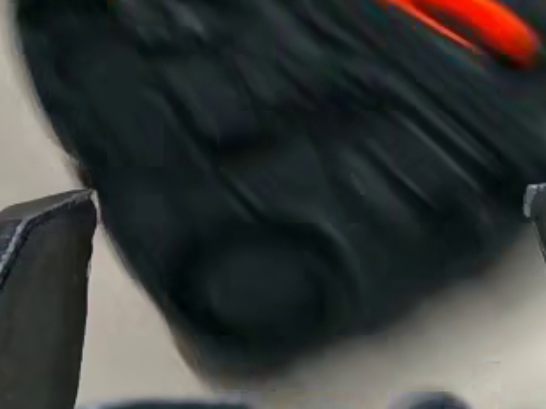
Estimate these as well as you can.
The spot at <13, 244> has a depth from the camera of 72 mm.
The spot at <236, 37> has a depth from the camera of 303 mm.
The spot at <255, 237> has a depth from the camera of 225 mm.
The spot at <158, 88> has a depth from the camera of 279 mm.
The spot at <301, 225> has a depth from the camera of 228 mm.
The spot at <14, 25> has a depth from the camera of 324 mm.
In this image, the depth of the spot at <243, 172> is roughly 245 mm.
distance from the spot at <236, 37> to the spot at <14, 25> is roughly 109 mm
